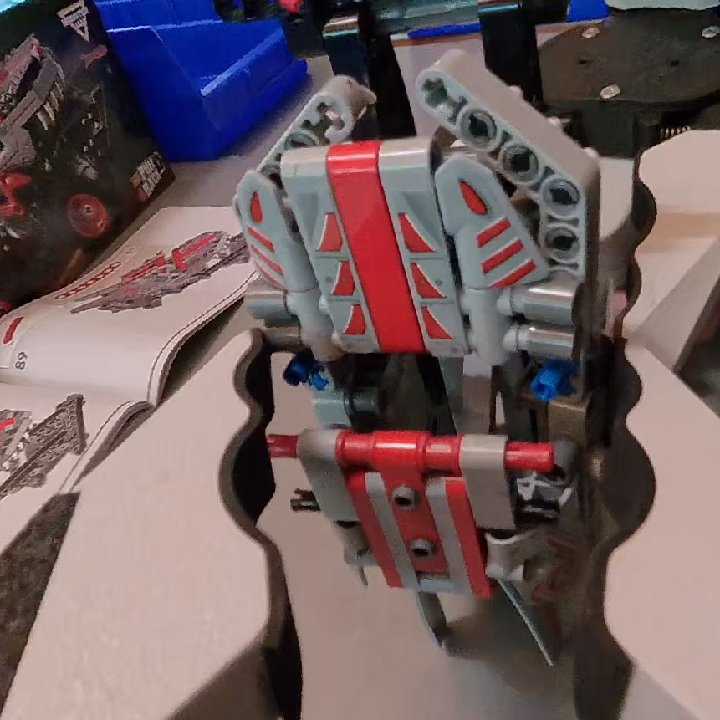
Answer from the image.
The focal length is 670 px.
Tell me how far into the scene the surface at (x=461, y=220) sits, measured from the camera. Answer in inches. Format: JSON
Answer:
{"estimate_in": 4.3}
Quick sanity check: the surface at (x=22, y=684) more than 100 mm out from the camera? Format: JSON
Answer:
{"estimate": false}
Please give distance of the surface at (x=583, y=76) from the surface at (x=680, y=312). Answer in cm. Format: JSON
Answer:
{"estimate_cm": 10.3}
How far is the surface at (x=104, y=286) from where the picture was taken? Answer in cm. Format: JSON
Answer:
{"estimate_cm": 44.6}
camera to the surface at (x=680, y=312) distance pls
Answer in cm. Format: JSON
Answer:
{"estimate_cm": 15.1}
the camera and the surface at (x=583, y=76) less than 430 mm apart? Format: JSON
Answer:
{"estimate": true}
